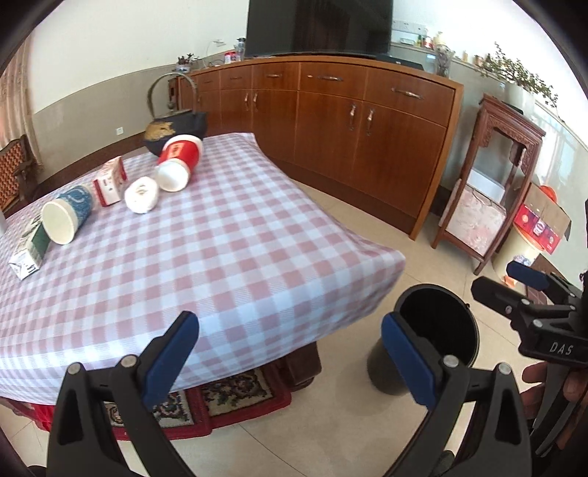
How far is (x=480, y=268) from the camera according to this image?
0.781m

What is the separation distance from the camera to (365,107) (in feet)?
2.654

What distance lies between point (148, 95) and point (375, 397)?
932 millimetres

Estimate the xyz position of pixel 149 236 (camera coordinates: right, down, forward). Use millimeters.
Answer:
(-154, -15, 217)

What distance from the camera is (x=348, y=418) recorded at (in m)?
0.434

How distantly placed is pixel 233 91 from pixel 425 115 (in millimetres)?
1246

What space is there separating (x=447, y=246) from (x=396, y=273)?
1030 mm

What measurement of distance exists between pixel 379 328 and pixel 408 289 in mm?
245

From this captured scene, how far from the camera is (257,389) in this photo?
16.09 inches

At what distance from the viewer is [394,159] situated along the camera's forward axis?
0.855 metres

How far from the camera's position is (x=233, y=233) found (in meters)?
0.222

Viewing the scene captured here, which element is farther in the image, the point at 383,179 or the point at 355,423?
the point at 383,179

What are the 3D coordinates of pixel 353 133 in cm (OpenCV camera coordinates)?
(31.0, -54.9, 92.0)

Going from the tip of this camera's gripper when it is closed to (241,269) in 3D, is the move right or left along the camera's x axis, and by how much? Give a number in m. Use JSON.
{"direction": "left", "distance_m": 0.039}

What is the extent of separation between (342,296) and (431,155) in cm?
87.3

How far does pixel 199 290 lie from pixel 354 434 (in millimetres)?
540

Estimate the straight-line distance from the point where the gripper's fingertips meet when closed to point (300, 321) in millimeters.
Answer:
65

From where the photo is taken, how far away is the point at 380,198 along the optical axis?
1.010 metres

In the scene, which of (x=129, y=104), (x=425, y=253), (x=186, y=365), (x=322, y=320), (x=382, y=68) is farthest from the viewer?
(x=129, y=104)

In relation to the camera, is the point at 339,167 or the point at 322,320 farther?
the point at 339,167

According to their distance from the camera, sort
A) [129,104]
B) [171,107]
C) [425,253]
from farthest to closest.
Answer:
[171,107], [129,104], [425,253]

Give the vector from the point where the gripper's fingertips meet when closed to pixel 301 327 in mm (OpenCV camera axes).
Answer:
(14, 36, 68)

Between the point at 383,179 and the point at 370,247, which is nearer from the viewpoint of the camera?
the point at 370,247

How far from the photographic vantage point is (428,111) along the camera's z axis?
2.077ft

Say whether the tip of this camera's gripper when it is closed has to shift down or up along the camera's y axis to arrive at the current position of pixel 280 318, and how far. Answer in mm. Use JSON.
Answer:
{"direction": "down", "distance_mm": 20}

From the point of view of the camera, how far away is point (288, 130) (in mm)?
1162

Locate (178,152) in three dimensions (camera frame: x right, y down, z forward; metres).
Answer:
(-0.155, -0.139, 0.271)
